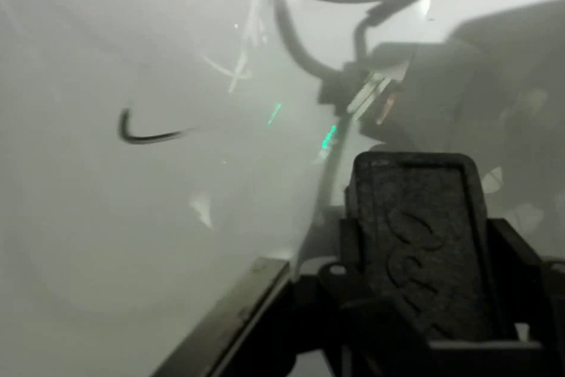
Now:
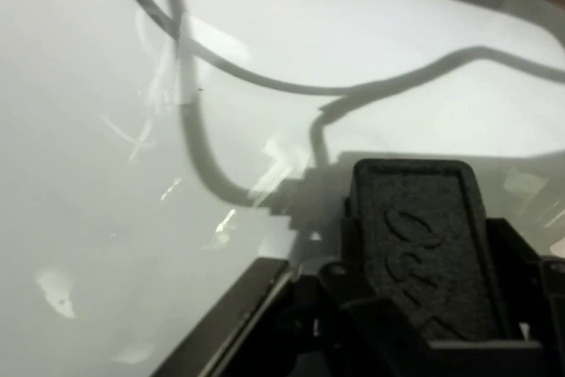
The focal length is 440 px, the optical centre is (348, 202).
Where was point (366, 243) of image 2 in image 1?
on the gripper
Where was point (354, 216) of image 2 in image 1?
on the gripper
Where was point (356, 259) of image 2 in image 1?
on the gripper
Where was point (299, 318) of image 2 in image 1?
on the gripper
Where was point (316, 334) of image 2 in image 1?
on the gripper
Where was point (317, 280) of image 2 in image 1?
on the gripper
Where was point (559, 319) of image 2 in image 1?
on the gripper
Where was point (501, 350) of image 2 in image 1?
on the gripper
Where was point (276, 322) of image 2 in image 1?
on the gripper
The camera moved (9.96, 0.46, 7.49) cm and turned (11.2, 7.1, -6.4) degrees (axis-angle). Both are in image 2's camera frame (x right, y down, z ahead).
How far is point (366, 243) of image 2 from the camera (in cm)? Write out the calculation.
Match in image 1: it moves with the camera, so can't triangulate
Depth ≈ 15.1 cm
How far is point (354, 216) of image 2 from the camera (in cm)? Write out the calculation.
Match in image 1: it moves with the camera, so can't triangulate
Depth ≈ 16.4 cm
